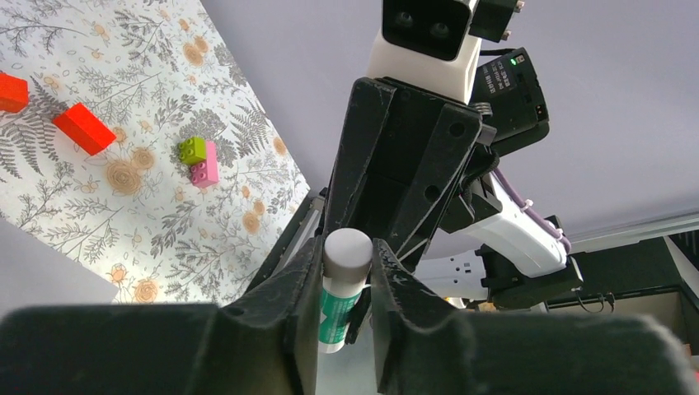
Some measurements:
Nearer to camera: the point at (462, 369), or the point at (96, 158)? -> The point at (462, 369) is nearer the lens.
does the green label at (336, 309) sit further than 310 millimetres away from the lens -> no
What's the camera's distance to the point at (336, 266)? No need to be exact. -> About 135 millimetres.
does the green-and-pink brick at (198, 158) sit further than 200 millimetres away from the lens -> yes
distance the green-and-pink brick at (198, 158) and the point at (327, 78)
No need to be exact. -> It's about 334 millimetres.
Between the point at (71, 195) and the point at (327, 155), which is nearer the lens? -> The point at (71, 195) is closer to the camera.
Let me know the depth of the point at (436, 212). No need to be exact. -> The depth is 200 millimetres.
